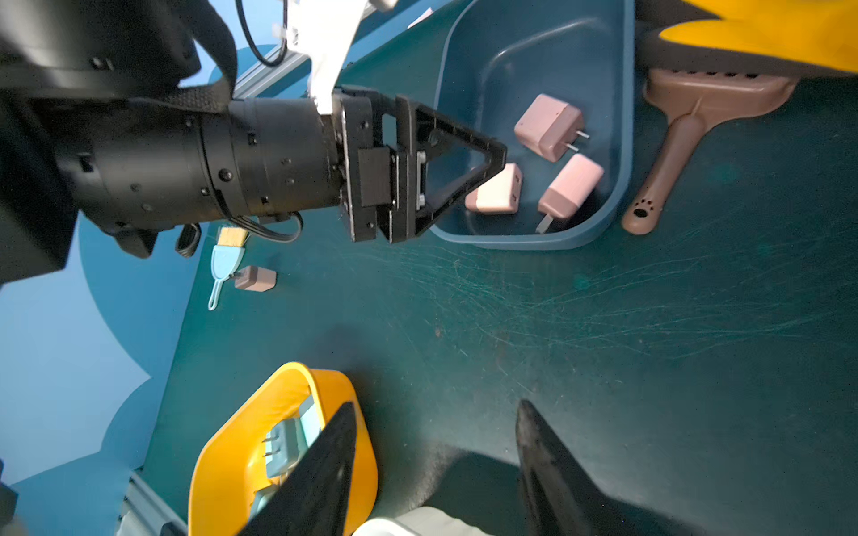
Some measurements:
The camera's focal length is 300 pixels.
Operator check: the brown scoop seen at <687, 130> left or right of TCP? right
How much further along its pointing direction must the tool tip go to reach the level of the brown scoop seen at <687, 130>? 180 mm
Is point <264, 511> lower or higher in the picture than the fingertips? lower
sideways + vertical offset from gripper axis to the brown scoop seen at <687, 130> right 193 mm and up 65 mm
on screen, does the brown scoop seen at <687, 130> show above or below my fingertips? above
